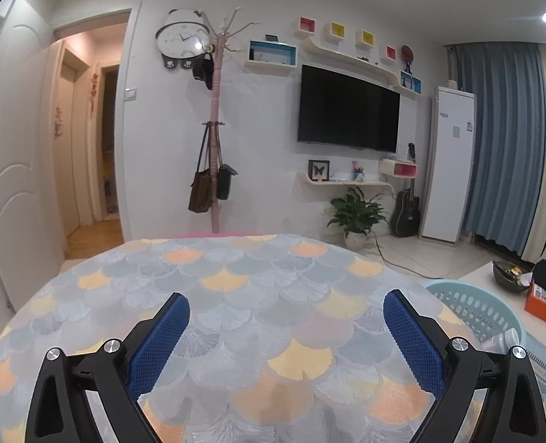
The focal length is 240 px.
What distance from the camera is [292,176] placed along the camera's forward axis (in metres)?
1.89

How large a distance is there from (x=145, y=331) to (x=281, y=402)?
131 millimetres

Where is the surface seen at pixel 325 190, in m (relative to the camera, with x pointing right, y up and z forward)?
(0.445, 0.262, 2.020)

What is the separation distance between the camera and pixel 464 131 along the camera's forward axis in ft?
5.88

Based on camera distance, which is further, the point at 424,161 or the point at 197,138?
the point at 424,161

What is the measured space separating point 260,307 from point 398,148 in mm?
2441

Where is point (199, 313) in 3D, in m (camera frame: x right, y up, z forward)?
(-0.080, -0.099, 0.242)

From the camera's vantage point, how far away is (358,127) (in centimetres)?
187.1

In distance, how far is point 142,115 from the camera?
1379mm

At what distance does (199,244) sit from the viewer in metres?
0.39

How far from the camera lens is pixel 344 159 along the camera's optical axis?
1991 millimetres

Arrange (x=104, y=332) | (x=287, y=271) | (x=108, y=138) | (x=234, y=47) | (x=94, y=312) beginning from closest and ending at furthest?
1. (x=104, y=332)
2. (x=94, y=312)
3. (x=287, y=271)
4. (x=234, y=47)
5. (x=108, y=138)

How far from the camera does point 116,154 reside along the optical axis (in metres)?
1.40

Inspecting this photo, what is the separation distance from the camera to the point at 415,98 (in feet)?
6.74

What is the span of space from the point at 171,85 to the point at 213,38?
1.436ft

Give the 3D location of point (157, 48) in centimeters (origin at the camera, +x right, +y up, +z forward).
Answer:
(-82.6, 120.4, 122.9)

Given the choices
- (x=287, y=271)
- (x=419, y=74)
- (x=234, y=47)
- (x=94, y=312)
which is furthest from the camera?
(x=419, y=74)

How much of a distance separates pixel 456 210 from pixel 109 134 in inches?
168.61

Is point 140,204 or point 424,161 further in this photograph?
point 424,161

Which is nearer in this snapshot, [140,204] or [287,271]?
[287,271]

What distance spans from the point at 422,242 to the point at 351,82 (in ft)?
5.81

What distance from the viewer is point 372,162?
6.901ft

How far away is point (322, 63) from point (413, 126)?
4.123 ft
